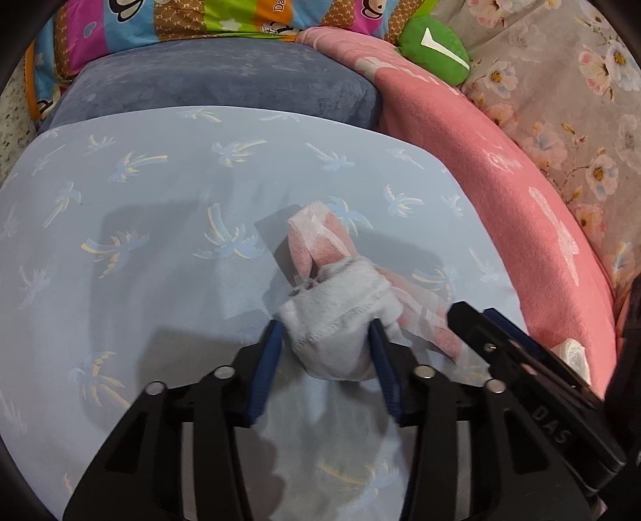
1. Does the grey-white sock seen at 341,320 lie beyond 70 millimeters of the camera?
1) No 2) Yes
2) Yes
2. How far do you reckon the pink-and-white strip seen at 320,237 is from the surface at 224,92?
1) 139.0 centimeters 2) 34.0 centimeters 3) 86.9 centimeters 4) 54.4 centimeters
2) 34.0 centimeters
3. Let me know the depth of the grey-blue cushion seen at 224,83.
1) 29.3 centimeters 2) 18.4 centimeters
1) 29.3 centimeters
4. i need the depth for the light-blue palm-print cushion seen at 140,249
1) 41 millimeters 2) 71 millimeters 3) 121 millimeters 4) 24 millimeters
3) 121 millimeters
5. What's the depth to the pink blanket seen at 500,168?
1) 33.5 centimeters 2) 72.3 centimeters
1) 33.5 centimeters
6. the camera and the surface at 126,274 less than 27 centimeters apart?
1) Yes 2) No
1) Yes
